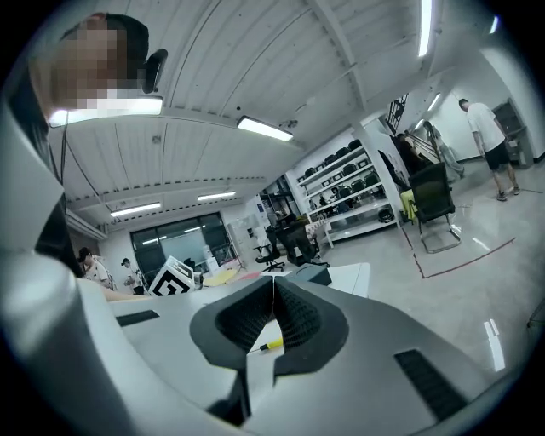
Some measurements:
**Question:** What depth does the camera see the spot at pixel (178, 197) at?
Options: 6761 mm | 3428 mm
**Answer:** 3428 mm

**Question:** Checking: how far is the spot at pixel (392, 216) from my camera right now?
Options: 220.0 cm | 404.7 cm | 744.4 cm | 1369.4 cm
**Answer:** 220.0 cm

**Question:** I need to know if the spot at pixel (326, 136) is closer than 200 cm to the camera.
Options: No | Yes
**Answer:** No

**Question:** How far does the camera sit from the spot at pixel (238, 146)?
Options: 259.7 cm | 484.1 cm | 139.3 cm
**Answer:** 259.7 cm

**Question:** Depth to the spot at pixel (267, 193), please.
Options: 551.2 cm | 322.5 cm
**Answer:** 551.2 cm

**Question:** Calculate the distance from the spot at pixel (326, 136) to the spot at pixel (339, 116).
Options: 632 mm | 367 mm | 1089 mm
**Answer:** 632 mm

